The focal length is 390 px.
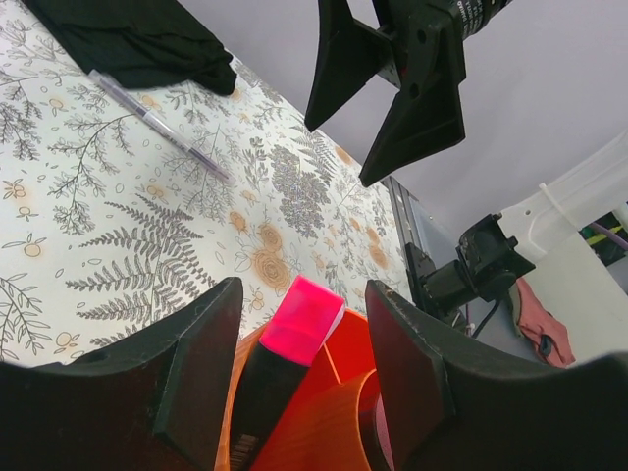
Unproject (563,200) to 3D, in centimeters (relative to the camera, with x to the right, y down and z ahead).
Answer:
(29.4, -4.4, 43.4)

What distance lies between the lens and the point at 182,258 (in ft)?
0.95

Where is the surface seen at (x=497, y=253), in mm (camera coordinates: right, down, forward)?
(236, 18, 474)

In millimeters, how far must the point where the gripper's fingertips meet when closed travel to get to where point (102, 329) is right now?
139

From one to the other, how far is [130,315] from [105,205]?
0.276 ft

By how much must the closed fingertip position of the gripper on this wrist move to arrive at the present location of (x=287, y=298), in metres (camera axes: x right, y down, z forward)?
(-0.006, 0.007, 0.012)

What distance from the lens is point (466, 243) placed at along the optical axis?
51.5 centimetres

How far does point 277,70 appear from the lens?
24.62 inches

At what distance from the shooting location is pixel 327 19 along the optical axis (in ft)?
0.95

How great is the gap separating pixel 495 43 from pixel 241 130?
0.45 m

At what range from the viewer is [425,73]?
22.5 cm

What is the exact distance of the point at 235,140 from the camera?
0.44 m

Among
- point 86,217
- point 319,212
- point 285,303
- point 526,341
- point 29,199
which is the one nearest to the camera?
point 285,303

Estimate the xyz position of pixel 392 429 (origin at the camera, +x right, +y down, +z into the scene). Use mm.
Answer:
(23, 52, 104)

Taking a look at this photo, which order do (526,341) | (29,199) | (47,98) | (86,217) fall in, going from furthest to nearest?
(526,341), (47,98), (86,217), (29,199)

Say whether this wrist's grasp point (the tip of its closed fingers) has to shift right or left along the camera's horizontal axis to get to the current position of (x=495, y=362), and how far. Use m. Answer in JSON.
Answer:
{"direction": "right", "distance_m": 0.035}

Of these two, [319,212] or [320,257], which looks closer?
[320,257]

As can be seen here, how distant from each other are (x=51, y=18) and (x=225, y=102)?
0.19 meters

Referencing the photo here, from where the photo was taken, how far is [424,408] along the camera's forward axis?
76mm

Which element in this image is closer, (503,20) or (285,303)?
(285,303)

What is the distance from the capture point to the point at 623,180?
0.40 m

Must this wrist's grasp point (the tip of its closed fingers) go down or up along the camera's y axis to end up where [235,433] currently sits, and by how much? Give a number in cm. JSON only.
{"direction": "down", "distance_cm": 5.9}

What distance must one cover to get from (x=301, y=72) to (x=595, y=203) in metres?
0.45

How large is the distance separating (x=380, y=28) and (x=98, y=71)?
0.802 feet

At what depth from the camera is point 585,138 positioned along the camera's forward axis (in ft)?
2.32

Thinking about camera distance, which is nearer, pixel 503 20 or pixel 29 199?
pixel 29 199

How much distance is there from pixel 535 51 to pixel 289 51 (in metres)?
0.40
